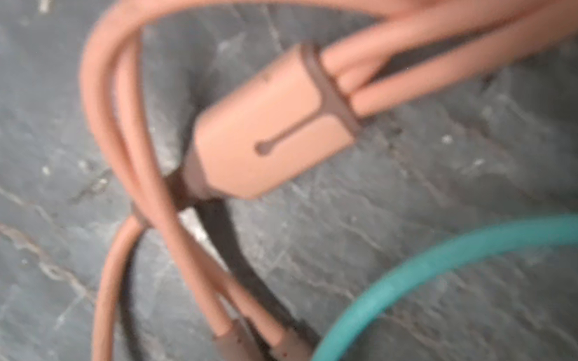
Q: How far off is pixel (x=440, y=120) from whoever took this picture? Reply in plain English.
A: The depth of pixel (x=440, y=120) is 7.4 cm.
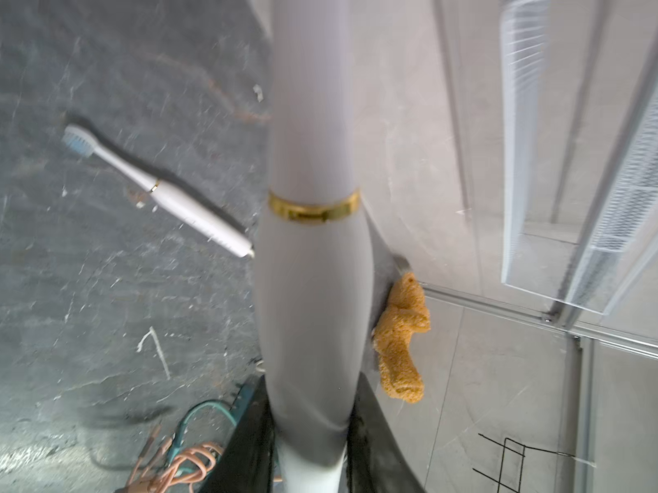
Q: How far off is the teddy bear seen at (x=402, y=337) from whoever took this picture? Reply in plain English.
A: The depth of the teddy bear seen at (x=402, y=337) is 74.2 cm.
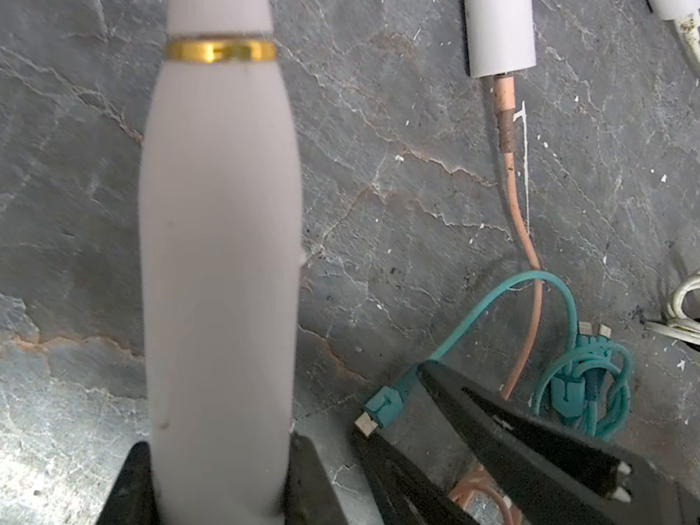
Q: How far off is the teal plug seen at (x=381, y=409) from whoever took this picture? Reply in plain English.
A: The depth of the teal plug seen at (x=381, y=409) is 20.9 cm.
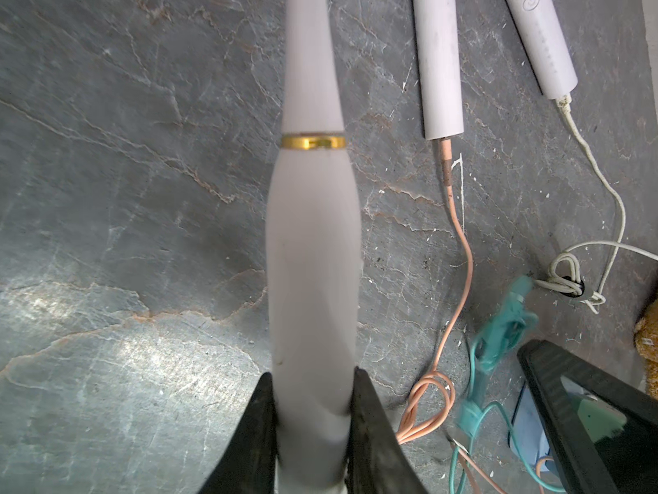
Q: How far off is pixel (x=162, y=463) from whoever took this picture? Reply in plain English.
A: The depth of pixel (x=162, y=463) is 14.2 cm.
